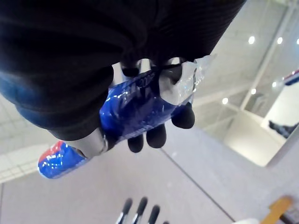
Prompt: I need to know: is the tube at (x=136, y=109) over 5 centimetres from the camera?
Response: yes

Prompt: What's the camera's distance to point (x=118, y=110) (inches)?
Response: approx. 4.0 inches

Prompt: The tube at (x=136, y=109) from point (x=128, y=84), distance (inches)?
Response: approx. 0.7 inches

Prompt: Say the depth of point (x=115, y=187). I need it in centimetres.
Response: approx. 66.6 centimetres

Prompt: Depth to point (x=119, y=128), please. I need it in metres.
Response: approx. 0.108 metres

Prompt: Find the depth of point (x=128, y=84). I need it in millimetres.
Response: approx. 97 millimetres

